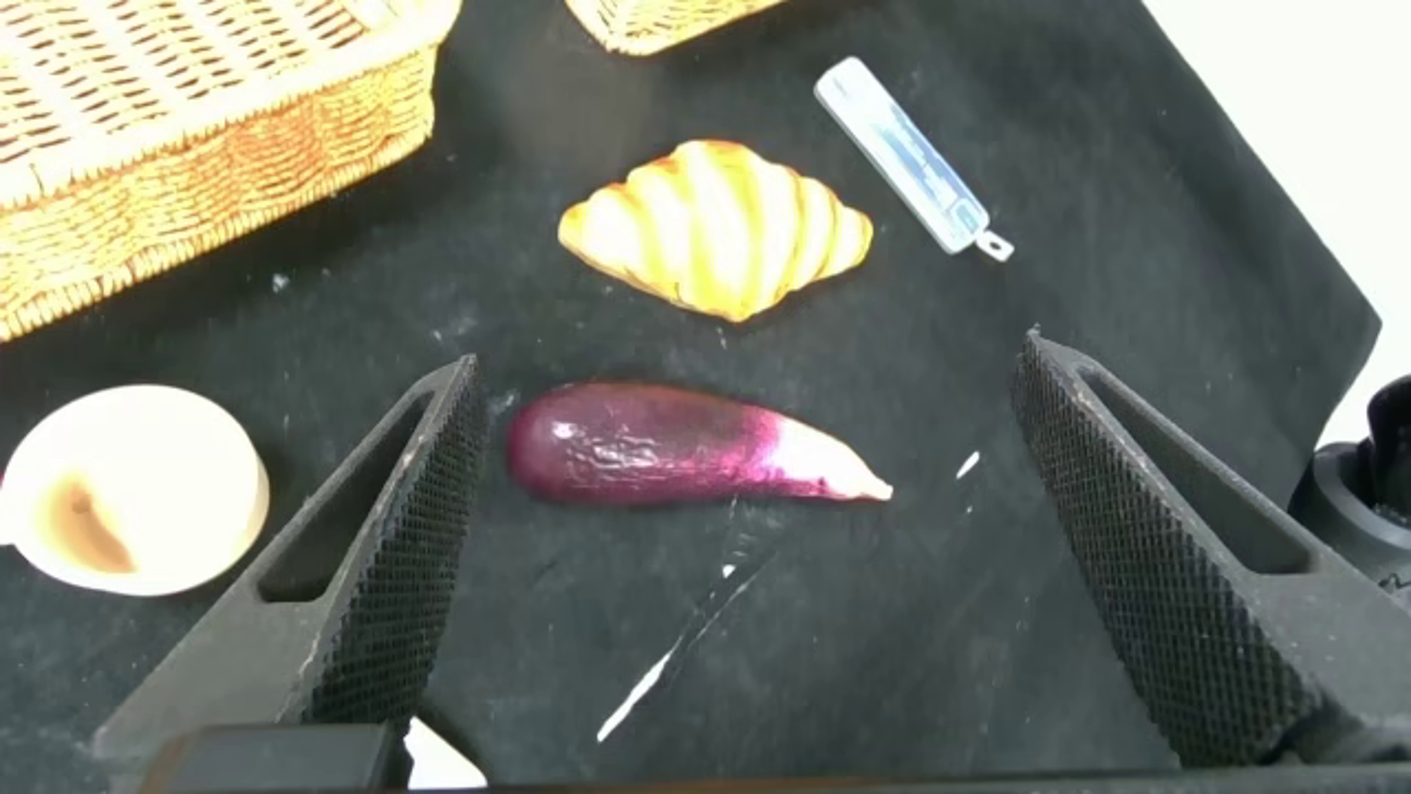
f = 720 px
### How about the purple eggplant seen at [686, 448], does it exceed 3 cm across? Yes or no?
yes

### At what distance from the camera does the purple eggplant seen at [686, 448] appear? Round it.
26 cm

